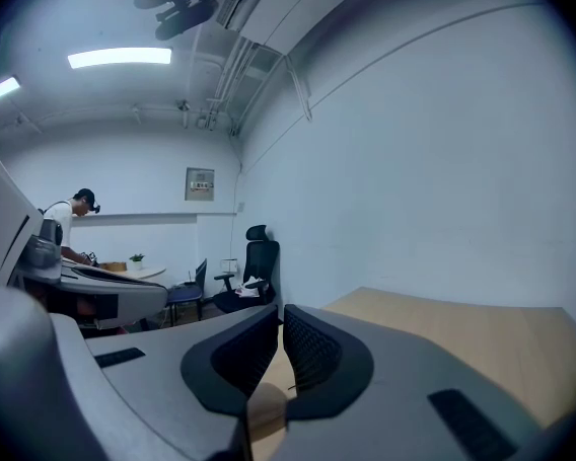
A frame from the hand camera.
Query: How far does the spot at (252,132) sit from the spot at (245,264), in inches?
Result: 74.9
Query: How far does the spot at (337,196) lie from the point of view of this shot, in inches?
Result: 37.3
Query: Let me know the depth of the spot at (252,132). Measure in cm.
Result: 203.1
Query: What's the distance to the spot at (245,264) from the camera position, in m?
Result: 1.742
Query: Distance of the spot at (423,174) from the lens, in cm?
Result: 53.6
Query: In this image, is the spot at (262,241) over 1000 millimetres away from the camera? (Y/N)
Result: Y
